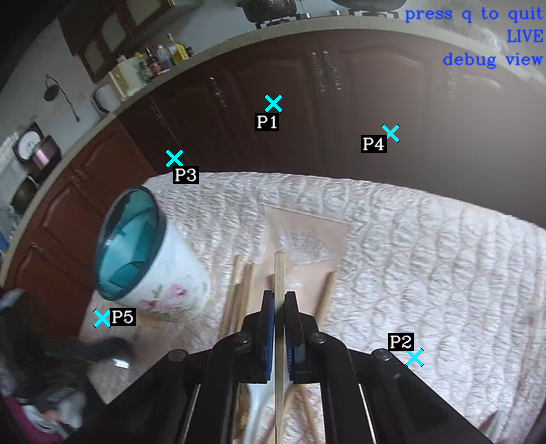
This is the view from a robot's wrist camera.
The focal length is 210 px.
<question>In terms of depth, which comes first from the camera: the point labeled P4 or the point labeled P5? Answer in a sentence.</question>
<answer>That's the point labeled P5.</answer>
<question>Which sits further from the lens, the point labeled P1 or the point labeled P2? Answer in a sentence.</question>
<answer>The more distant is the point labeled P1.</answer>
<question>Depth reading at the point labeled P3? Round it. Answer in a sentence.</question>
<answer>The depth is 108 cm.</answer>
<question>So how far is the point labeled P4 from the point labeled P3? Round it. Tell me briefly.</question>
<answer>approx 113 cm</answer>
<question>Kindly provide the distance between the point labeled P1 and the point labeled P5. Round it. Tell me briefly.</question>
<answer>Looks like 82 cm.</answer>
